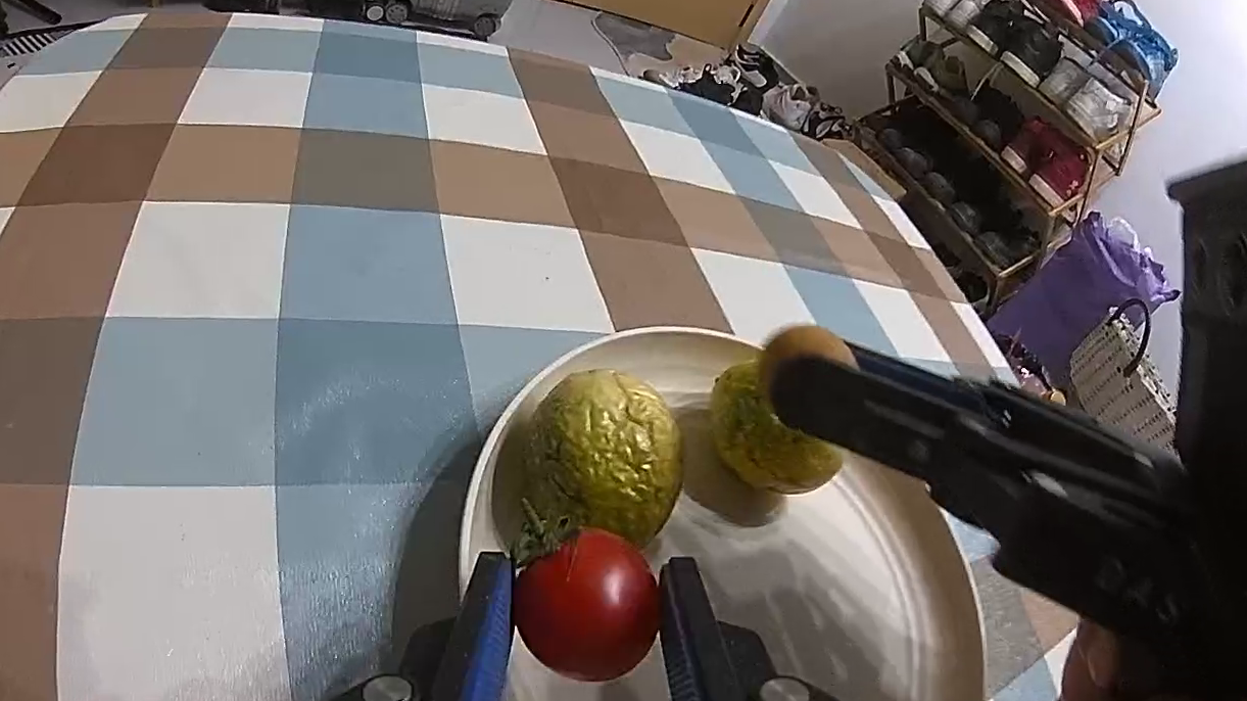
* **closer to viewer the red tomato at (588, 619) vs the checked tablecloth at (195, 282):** The red tomato.
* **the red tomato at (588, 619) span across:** 2.9 centimeters.
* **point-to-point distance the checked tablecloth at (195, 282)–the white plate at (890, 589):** 30.2 centimeters.
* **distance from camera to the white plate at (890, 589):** 23.4 centimeters.
